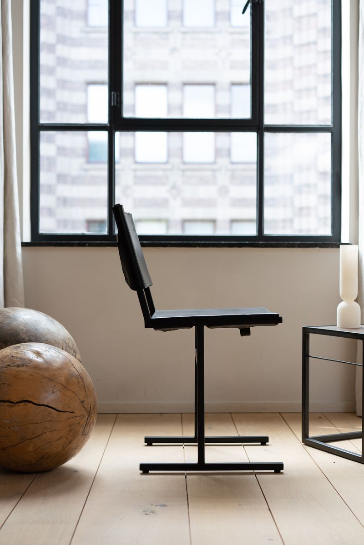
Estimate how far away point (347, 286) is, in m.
2.246
